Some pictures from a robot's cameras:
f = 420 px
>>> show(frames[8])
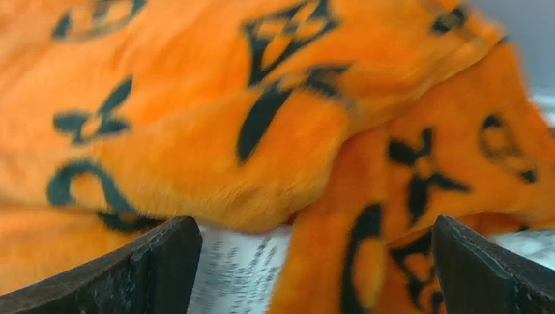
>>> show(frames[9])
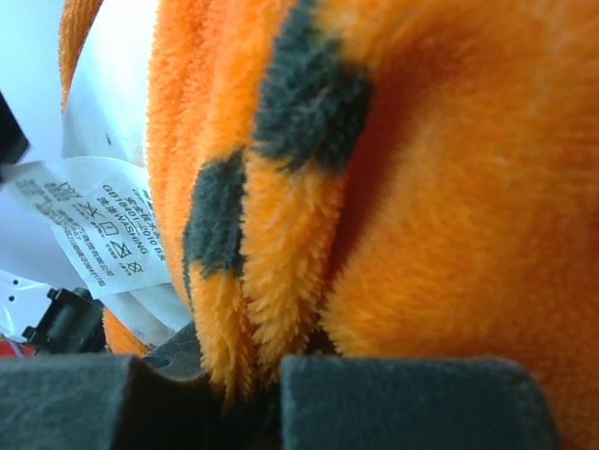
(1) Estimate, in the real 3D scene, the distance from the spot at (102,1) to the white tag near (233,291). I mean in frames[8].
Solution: About 23.0 centimetres apart.
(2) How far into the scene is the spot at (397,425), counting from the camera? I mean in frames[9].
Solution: Estimated at 3.0 centimetres.
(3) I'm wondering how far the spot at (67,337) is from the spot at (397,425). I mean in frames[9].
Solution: Around 52.7 centimetres, point to point.
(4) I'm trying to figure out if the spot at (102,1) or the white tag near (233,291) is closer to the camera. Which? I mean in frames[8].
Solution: the white tag near (233,291)
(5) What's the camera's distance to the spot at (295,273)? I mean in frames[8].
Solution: Around 13.3 centimetres.
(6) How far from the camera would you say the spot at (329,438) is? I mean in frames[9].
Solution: That's 3.0 centimetres.
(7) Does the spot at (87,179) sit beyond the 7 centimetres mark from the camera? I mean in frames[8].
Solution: yes
